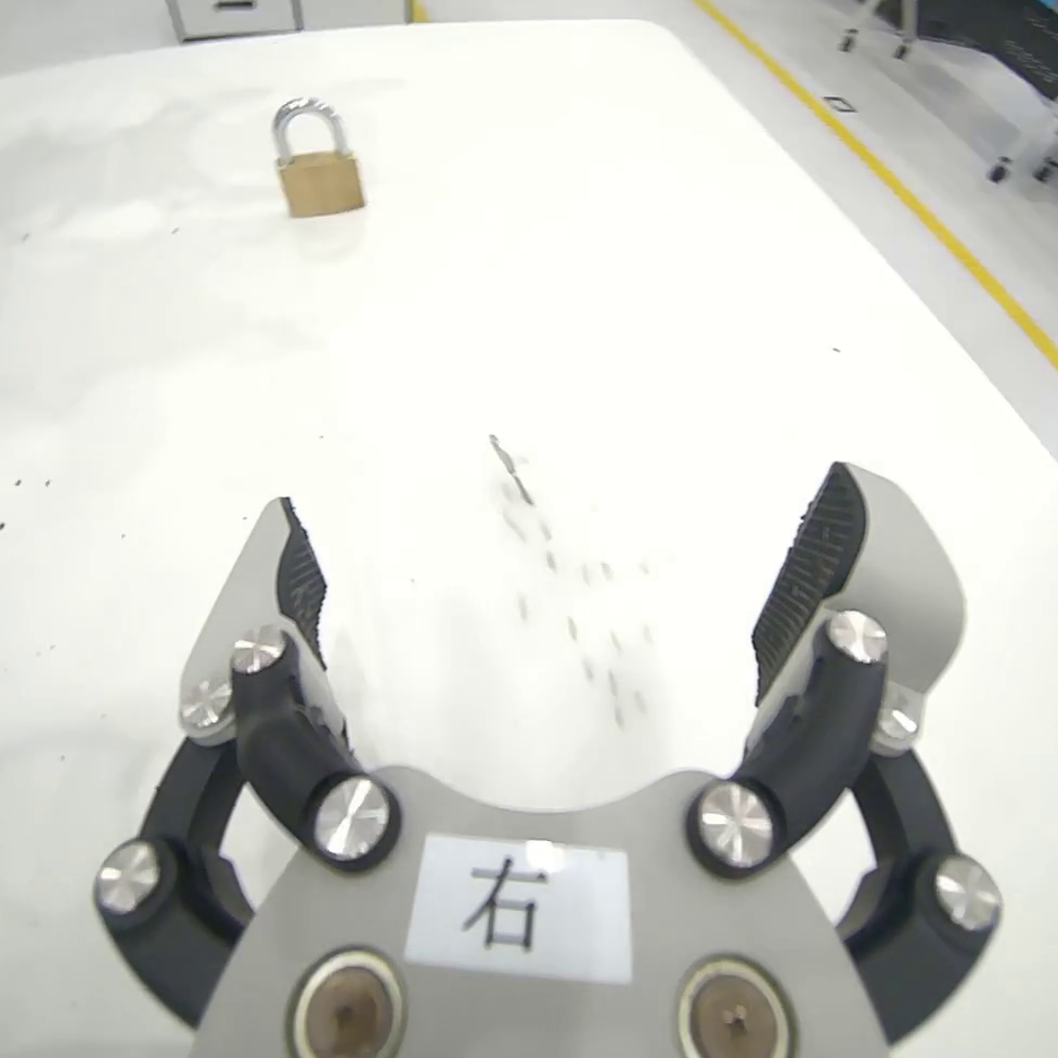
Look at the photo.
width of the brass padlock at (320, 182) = 4.0 centimeters
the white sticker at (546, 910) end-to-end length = 2.2 centimeters
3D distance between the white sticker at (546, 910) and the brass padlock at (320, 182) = 34.6 centimeters
